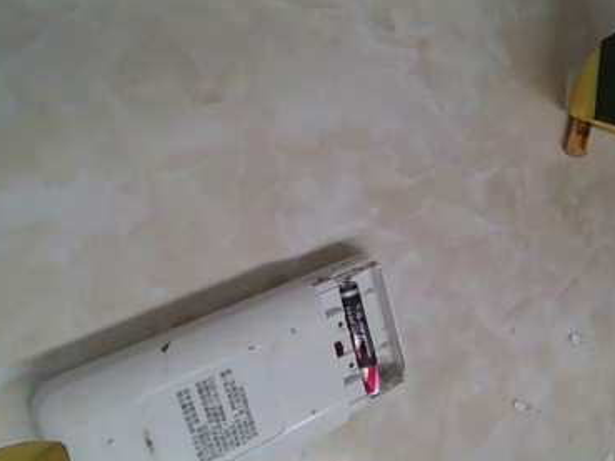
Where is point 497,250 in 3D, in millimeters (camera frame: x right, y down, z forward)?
(88, 9, 298)

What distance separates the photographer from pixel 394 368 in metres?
0.254

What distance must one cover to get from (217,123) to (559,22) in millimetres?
200

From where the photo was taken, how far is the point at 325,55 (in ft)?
0.820

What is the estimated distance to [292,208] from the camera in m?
0.240

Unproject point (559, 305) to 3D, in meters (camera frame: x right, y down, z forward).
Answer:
(0.126, 0.037, 0.320)

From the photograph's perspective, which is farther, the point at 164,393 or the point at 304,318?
the point at 304,318

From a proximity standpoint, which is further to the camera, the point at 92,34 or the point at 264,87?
the point at 264,87

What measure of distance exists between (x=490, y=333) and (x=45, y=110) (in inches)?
8.04

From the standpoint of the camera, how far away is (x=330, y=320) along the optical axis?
0.752 feet

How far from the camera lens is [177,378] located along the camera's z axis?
197 mm

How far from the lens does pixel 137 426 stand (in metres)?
0.190

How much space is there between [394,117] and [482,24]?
0.072 meters

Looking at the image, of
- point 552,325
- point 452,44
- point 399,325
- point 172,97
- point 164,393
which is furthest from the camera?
point 552,325

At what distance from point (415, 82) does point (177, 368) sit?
0.504ft

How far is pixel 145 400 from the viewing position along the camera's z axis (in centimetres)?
19.2

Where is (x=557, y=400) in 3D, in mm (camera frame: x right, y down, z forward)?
(124, 85, 318)

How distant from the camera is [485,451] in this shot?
0.290 m

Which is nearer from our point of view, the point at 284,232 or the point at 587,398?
the point at 284,232

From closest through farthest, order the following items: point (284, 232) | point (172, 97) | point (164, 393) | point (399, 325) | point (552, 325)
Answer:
point (164, 393)
point (172, 97)
point (284, 232)
point (399, 325)
point (552, 325)

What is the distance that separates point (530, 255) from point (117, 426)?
207 mm

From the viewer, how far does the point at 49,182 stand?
0.197 metres

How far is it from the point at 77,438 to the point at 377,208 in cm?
13.7
